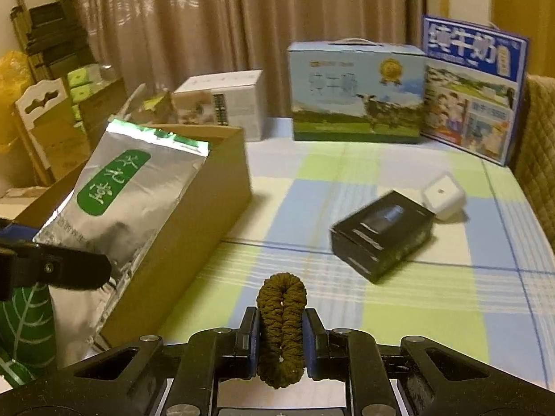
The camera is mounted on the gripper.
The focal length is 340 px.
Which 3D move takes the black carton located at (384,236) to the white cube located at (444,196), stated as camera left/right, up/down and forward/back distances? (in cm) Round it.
12 cm to the right, 6 cm up, 6 cm forward
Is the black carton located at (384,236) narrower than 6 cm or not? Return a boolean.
false
